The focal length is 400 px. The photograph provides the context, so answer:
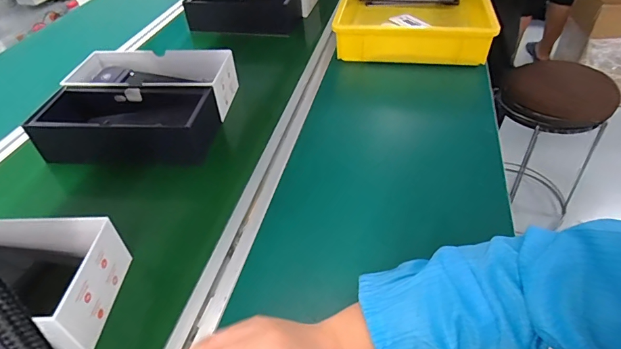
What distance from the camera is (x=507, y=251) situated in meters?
0.355

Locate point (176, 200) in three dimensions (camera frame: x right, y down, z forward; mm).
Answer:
(-210, 41, 629)

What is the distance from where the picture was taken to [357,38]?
2.428 ft

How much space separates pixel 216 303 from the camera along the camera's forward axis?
0.426m

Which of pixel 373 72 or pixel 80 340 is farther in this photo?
pixel 373 72

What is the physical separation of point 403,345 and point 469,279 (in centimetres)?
8.1

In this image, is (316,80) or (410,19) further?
(410,19)

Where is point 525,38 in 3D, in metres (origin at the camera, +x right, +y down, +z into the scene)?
(1.205, -0.762, 2.238)

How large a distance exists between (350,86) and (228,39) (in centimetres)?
38.7

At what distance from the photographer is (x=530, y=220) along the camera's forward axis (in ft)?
4.548

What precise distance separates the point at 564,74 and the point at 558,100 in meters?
0.110

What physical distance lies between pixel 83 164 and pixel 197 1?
0.511 m

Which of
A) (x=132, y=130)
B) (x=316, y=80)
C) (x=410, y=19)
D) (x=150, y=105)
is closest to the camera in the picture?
(x=132, y=130)

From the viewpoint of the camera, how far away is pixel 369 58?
76.9cm

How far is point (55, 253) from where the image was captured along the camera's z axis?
1.565ft

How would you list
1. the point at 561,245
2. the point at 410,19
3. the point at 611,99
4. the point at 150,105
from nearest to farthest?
the point at 561,245, the point at 150,105, the point at 410,19, the point at 611,99

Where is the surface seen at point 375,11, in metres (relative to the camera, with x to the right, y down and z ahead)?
(0.162, -0.404, 0.994)

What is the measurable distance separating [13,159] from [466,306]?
102.6cm

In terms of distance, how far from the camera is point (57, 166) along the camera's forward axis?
61.6cm

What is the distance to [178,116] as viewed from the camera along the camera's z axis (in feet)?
2.135

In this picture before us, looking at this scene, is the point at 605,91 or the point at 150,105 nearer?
the point at 150,105

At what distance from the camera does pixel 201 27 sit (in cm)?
95.0

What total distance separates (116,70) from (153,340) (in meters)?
0.495
